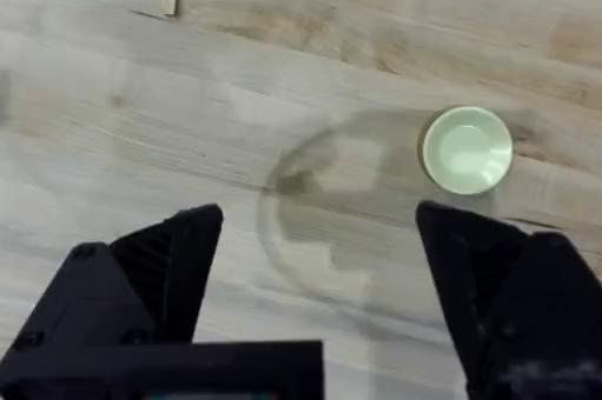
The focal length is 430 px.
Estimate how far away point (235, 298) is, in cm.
41.9
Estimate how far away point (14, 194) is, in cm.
41.6
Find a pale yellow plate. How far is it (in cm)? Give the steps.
Pixel: (467, 140)
Edges: (421, 151), (511, 151)
Span in the image = 511 - 421 = 90 px
Actual span ≈ 8.1 cm
Distance = focal length * actual span / span in the image = 430 * 8.1 / 90 = 38.7 cm
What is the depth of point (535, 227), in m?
0.405
